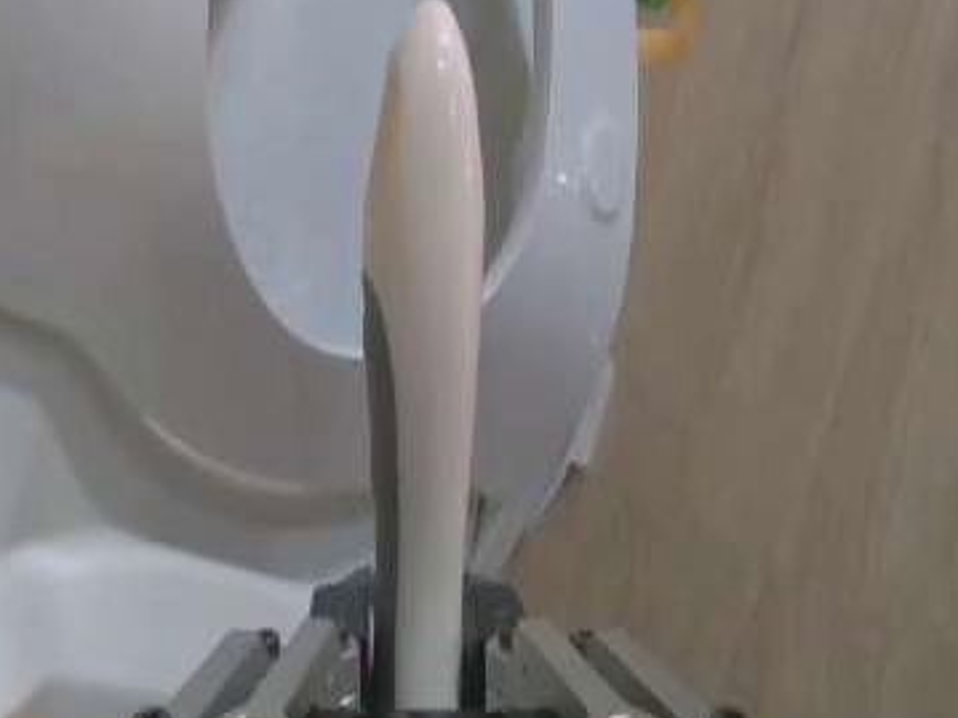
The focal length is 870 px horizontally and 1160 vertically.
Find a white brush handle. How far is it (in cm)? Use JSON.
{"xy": [417, 463], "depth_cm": 16.5}
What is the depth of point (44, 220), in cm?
37.0
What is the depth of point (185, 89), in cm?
38.2
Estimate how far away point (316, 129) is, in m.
0.523
